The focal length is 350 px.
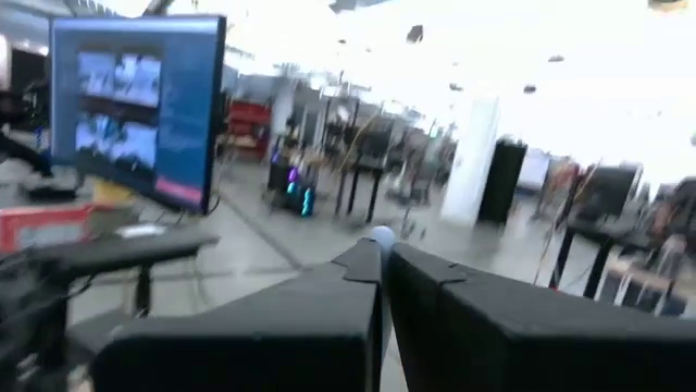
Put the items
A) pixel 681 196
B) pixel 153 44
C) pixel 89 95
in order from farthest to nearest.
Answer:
pixel 681 196 → pixel 89 95 → pixel 153 44

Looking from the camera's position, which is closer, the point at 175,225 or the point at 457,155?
the point at 175,225

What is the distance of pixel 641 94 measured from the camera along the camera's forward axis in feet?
13.658

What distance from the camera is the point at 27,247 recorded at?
2.361 ft

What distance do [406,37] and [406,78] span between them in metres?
0.550

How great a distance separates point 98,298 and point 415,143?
13.999ft

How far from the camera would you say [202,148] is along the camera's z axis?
0.749 meters

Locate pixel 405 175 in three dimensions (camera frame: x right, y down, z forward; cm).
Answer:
(83.6, -35.5, 535.9)

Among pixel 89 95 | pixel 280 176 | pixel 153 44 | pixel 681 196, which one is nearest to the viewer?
pixel 153 44

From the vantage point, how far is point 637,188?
2.494 meters

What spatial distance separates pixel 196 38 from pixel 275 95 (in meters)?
4.565

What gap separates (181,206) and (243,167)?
4.690 meters

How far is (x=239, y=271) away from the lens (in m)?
2.960

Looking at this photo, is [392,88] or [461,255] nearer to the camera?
[461,255]

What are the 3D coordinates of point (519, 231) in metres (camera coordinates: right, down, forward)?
(2.686, 0.505, 5.599)

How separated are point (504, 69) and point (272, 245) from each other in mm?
3939

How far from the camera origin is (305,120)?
5.054m

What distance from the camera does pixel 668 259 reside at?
196.3 centimetres

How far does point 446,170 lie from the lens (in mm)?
5383

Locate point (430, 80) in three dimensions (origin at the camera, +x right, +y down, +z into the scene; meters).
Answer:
(1.169, -1.732, 5.145)

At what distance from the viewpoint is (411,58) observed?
5.048 meters

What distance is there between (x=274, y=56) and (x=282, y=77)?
312mm
